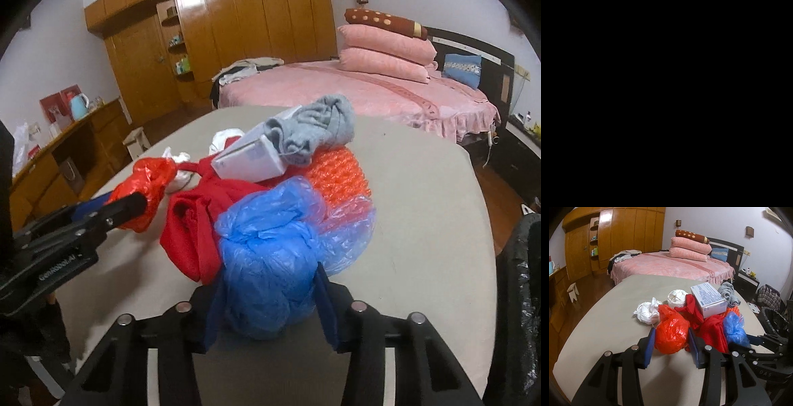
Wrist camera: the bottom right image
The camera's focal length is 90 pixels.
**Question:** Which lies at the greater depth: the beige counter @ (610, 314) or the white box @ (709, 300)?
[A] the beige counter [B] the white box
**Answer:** [A]

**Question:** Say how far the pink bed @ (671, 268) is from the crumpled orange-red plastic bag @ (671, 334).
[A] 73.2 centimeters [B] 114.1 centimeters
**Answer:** [A]

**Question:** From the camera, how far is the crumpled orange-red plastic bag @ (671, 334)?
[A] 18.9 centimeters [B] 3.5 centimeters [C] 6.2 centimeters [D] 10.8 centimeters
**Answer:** [D]

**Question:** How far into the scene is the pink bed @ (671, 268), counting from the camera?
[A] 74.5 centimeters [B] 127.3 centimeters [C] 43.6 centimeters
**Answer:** [A]

